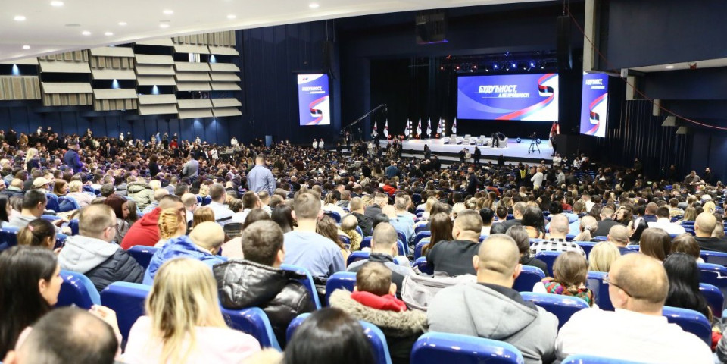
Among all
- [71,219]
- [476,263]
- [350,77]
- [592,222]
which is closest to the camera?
[476,263]

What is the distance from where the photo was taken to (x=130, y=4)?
8.47m

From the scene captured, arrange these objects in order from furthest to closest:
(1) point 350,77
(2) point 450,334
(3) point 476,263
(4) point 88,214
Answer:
(1) point 350,77
(4) point 88,214
(3) point 476,263
(2) point 450,334

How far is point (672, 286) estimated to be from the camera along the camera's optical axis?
3.24 m

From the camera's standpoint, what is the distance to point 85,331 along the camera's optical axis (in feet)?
4.70

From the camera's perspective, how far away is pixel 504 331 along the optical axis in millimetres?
2326

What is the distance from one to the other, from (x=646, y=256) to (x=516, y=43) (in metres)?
20.0

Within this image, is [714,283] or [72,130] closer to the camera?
[714,283]

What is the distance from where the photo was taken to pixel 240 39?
28078mm

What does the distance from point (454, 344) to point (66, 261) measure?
2440mm

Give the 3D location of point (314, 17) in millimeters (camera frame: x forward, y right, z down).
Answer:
(9891, -880, -2952)

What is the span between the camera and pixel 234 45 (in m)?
27.8

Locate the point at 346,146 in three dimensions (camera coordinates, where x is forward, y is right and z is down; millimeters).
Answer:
(27516, -854, -1764)

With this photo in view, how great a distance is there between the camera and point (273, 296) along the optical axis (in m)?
2.60

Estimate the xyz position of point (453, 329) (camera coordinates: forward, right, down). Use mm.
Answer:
(2406, 396, 645)

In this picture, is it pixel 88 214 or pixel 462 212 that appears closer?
pixel 88 214

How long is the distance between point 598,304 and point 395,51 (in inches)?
883

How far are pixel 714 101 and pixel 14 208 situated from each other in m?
13.4

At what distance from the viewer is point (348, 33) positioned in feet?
90.2

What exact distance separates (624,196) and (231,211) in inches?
305

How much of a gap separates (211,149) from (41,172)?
13255 mm

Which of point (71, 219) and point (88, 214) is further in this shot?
point (71, 219)

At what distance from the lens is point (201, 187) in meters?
9.07
